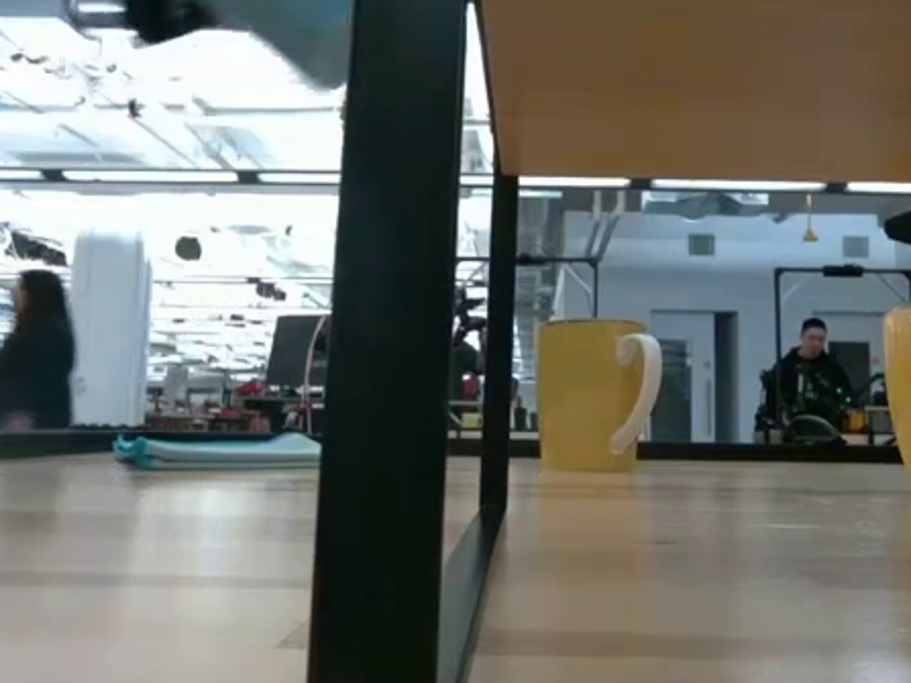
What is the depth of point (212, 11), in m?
0.430
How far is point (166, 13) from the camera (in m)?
0.414
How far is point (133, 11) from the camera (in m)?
0.386
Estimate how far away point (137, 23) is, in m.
0.392
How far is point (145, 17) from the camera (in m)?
0.388
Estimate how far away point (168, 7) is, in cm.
41.0
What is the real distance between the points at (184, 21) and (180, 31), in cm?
0.7
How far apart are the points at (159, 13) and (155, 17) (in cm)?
0.4
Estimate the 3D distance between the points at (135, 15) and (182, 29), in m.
0.032
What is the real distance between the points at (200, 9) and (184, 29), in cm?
2.1
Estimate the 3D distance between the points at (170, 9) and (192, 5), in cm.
1.9
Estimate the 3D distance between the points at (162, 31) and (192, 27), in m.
0.019
